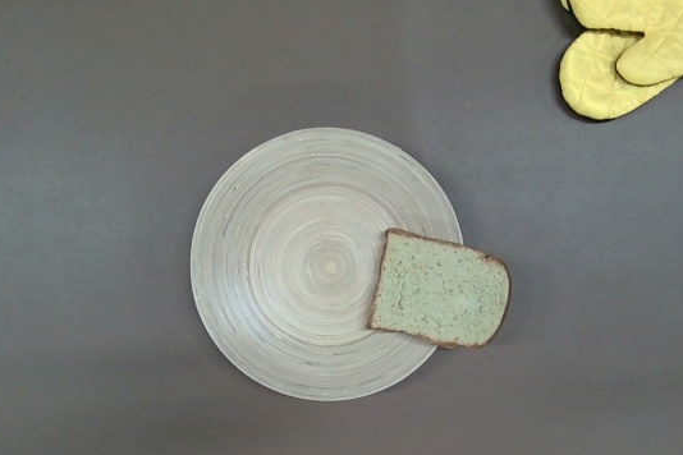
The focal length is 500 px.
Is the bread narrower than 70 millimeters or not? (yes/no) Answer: No
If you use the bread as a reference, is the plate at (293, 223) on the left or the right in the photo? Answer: Left
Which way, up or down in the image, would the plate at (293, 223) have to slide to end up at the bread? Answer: Down
